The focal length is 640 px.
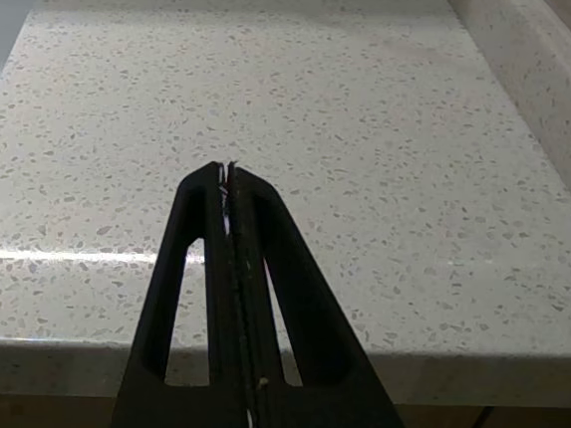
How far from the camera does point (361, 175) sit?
31.5 cm

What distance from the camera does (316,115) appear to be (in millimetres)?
347

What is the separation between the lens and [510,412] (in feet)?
0.988

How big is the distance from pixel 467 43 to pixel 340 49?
79 millimetres

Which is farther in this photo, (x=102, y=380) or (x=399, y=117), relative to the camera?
(x=399, y=117)

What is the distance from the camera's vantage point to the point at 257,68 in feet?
1.239

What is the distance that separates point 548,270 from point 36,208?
0.722ft

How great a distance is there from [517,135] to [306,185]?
0.119 meters

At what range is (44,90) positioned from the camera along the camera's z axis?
0.345 meters

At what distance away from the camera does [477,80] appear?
1.261 feet

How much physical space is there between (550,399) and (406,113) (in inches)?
6.20

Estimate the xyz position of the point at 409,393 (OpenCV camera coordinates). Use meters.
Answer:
(0.047, 0.071, 0.264)

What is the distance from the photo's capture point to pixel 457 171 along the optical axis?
1.063 ft

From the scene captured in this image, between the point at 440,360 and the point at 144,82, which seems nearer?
the point at 440,360

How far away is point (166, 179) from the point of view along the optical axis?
0.298 meters

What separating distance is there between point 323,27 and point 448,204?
0.169m

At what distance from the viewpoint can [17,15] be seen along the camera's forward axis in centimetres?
53.3

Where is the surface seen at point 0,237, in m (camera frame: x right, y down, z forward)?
(-0.122, 0.010, 0.260)

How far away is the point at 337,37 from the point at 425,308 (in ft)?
0.694

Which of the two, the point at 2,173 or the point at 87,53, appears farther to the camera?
the point at 87,53

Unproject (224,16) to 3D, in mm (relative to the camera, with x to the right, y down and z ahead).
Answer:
(-41, -131, 424)
